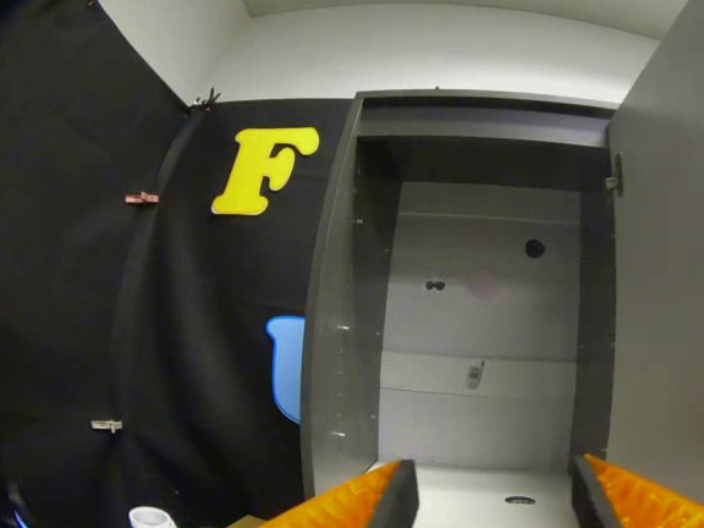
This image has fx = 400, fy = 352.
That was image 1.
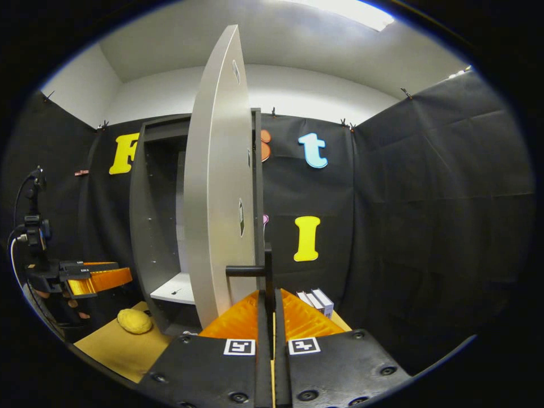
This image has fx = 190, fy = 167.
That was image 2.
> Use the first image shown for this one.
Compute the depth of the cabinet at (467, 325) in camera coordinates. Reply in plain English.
27.2 inches or so.
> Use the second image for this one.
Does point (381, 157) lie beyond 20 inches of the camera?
Yes.
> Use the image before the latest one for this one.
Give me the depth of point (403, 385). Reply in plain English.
Roughly 27.8 inches from the viewpoint.
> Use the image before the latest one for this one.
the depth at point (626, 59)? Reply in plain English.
About 50.5 inches.
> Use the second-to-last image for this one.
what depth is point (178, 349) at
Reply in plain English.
Approximately 40.8 inches.
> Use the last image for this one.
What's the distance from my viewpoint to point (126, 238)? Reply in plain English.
About 32.7 inches.
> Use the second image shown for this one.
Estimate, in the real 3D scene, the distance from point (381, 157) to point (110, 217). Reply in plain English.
Estimated: 68.5 inches.
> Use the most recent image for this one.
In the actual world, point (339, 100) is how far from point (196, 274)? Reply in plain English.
They're about 87.1 inches apart.
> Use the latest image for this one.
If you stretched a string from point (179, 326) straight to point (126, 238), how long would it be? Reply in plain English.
Around 27.1 inches, point to point.
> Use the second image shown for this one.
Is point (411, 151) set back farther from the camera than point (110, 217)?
No.
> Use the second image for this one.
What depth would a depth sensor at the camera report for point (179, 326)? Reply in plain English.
Depth: 20.0 inches.
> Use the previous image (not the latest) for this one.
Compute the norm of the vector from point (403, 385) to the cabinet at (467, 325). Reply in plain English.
I'd say 7.1 inches.
